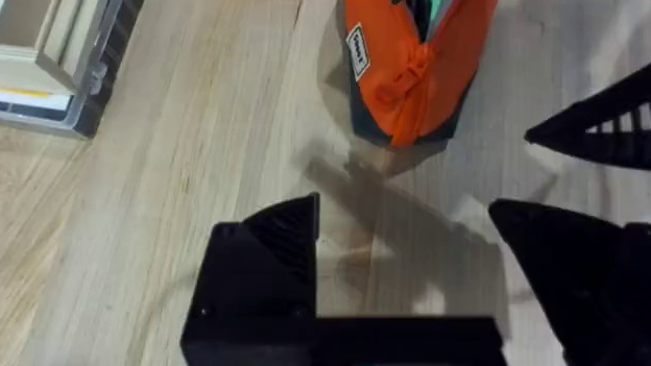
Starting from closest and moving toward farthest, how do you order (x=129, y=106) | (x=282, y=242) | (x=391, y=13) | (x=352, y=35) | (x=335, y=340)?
1. (x=335, y=340)
2. (x=282, y=242)
3. (x=391, y=13)
4. (x=352, y=35)
5. (x=129, y=106)

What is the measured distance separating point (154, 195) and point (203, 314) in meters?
0.192

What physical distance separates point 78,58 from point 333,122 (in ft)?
0.618

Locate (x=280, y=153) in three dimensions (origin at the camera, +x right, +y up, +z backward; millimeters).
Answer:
(-35, 23, -296)

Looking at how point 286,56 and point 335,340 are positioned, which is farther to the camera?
point 286,56

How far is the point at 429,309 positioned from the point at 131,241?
0.716 ft

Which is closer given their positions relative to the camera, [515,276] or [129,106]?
[515,276]

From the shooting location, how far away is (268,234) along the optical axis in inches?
6.18

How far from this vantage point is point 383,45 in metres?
0.242

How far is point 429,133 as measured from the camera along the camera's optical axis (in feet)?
0.913

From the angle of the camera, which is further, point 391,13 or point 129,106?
point 129,106

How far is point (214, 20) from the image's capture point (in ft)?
1.085

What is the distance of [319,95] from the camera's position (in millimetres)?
311

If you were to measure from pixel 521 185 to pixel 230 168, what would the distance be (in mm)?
223

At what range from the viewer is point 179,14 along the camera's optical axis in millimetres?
332

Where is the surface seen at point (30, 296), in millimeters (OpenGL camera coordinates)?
(-207, -80, -263)

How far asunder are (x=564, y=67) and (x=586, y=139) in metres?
0.191

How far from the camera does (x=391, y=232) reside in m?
0.280

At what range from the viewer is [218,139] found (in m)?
0.299

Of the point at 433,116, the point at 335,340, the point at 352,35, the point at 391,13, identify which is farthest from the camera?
the point at 352,35

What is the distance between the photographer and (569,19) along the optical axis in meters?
0.337

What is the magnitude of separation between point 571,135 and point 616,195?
0.532ft

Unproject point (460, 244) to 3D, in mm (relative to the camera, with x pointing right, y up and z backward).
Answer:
(98, -45, -278)
